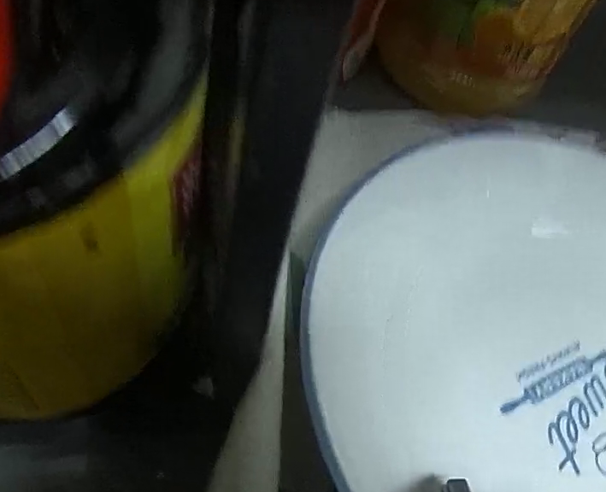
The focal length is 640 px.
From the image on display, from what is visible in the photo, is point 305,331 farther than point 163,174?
Yes

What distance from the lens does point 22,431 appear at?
177 millimetres

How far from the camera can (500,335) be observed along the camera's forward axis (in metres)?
0.20

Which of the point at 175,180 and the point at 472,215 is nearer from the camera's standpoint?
the point at 175,180

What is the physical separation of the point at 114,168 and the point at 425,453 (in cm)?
11.5

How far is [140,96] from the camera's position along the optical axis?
10.3 centimetres

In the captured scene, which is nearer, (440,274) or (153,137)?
(153,137)

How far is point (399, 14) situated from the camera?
0.26m

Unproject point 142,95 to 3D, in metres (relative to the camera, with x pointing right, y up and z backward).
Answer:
(-0.027, 0.026, -0.104)

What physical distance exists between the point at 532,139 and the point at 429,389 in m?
0.10

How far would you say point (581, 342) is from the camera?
0.668 feet

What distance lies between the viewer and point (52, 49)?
9.5 centimetres

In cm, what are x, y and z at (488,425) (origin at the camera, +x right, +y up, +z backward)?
(5.6, -5.4, -18.1)

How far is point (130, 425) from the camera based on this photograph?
18.5cm

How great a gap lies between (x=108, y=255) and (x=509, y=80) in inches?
7.85

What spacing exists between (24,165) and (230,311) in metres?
0.05

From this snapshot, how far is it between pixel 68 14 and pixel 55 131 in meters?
0.02

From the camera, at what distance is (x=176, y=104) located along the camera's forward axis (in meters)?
0.11

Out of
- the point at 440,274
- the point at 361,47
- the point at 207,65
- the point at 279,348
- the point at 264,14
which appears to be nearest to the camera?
the point at 264,14

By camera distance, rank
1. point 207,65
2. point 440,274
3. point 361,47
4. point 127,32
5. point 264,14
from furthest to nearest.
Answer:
point 361,47 → point 440,274 → point 207,65 → point 127,32 → point 264,14

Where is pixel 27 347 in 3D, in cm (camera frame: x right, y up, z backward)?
(-5.8, -1.9, -12.5)

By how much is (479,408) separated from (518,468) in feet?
0.07

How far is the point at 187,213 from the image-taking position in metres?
0.14
